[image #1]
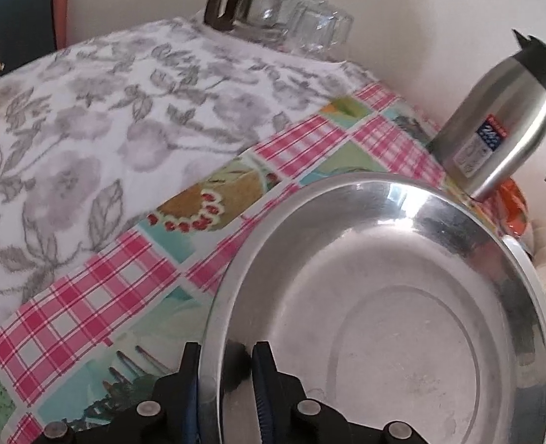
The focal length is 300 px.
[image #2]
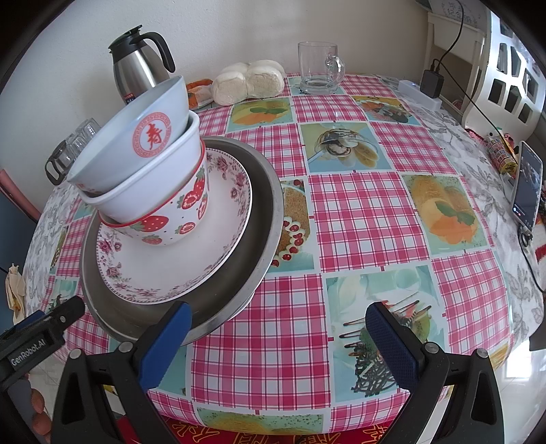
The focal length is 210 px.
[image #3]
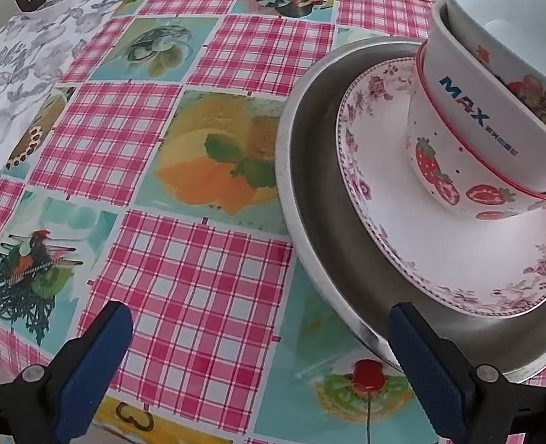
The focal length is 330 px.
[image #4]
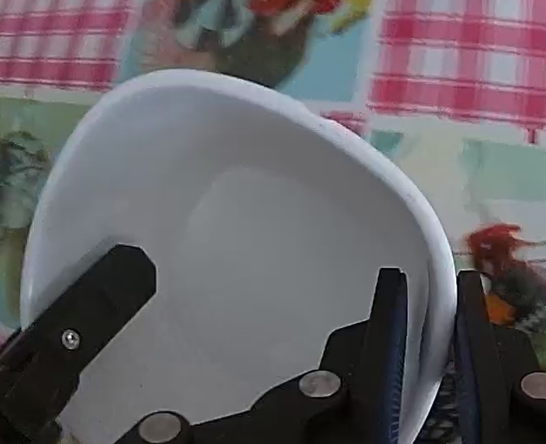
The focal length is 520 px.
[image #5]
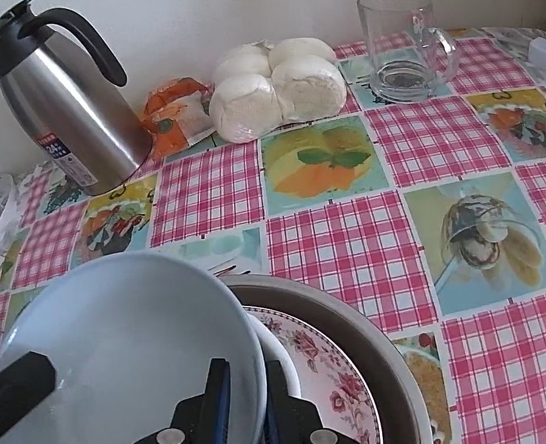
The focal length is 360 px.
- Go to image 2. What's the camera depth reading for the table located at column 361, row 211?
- 0.214 m.
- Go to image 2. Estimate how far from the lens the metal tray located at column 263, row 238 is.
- 0.157 m.
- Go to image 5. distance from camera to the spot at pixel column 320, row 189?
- 0.323 m.
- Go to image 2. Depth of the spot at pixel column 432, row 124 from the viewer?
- 0.285 m.
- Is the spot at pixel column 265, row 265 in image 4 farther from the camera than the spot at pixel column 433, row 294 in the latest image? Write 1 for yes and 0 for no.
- 0
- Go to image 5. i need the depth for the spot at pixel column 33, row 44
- 0.292 m.
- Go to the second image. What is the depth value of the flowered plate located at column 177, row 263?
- 0.173 m.
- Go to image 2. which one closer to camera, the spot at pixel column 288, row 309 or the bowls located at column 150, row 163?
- The bowls located at column 150, row 163.
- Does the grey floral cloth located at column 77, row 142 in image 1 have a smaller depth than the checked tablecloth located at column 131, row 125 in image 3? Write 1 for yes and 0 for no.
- 1
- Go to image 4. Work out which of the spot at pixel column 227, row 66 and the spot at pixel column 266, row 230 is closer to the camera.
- The spot at pixel column 266, row 230.
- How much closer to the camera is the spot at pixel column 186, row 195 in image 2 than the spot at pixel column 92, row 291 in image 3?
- 0.055 m.
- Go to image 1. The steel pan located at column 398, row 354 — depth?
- 0.148 m.
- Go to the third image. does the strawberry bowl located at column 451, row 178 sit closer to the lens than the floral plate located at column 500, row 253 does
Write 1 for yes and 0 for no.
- 1
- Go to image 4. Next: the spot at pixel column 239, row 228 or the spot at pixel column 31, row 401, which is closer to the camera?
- The spot at pixel column 31, row 401.
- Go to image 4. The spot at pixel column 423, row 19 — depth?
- 0.181 m.
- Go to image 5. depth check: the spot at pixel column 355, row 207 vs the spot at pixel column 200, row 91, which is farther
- The spot at pixel column 200, row 91.
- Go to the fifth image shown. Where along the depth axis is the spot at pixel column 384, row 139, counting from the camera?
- 0.337 m.
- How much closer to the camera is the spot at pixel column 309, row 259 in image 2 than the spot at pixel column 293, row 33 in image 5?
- 0.304 m.
